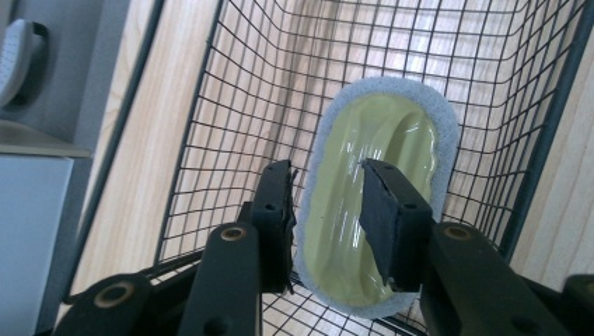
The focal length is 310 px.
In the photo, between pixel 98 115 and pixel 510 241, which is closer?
pixel 510 241

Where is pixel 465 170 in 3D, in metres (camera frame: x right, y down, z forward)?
(0.098, 0.001, 0.175)

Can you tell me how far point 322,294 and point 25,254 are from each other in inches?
52.35

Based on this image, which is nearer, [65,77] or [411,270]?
[411,270]

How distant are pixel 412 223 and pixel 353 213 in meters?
0.081

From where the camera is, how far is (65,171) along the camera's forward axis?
43.45 inches

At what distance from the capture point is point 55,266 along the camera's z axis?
1139 mm

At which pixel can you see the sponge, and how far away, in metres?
(345, 189), 0.157 metres

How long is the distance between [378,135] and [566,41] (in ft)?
0.364

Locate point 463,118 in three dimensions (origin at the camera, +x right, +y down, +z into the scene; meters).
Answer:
(0.097, -0.029, 0.177)

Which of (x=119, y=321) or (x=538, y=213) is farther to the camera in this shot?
(x=538, y=213)

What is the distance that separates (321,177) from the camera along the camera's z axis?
16.8 cm

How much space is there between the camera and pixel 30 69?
1411 mm

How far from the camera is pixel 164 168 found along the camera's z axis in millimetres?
270

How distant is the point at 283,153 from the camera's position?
221 millimetres

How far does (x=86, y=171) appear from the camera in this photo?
3.843ft

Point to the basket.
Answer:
[231, 105]

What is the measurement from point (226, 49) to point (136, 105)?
0.359ft

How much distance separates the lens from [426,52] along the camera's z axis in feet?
0.607
